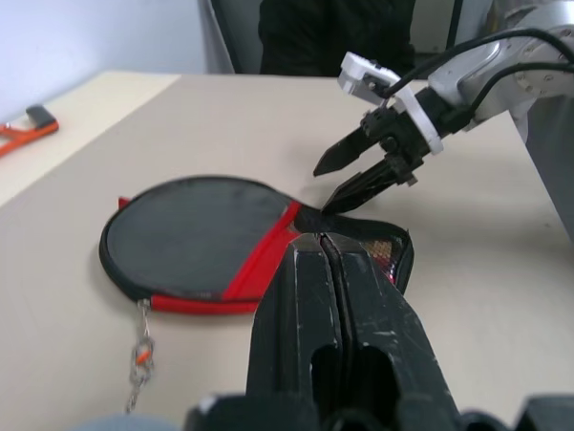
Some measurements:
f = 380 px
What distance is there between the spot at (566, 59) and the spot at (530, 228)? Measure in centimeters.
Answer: It comes to 15.3 cm.
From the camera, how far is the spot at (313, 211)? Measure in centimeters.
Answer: Around 37.7 cm.
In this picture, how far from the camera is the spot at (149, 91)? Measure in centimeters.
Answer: 71.6 cm, roughly.
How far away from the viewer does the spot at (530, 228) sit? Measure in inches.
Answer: Depth: 13.6 in.
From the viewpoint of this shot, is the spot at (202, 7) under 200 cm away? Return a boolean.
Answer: true
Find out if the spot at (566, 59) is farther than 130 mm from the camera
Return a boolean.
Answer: true
